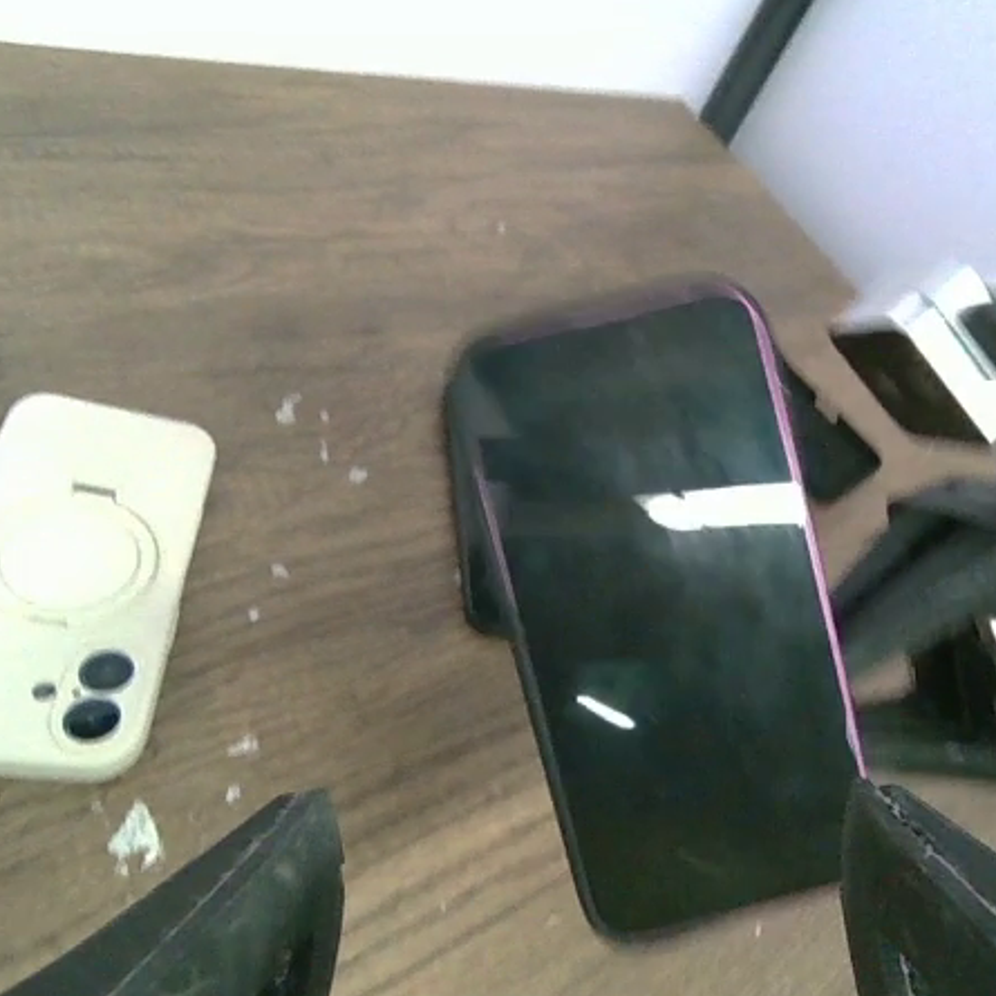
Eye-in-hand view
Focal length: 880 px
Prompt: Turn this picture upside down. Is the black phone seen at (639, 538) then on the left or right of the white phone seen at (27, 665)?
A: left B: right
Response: A: left

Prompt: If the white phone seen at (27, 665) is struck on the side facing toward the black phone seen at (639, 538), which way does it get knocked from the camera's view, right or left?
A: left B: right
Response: A: left

